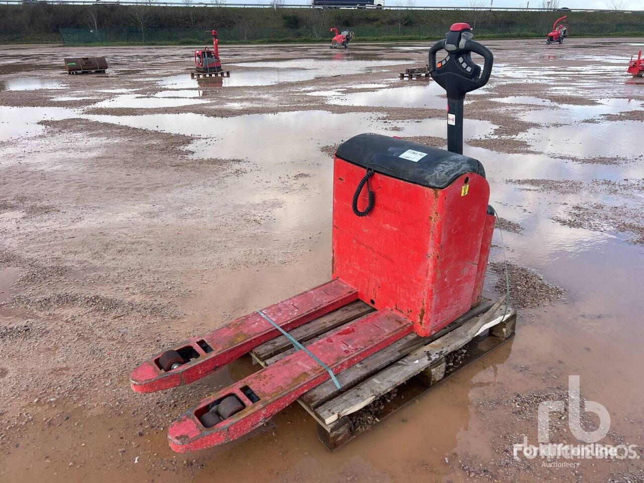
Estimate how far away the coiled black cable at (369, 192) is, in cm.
317.0
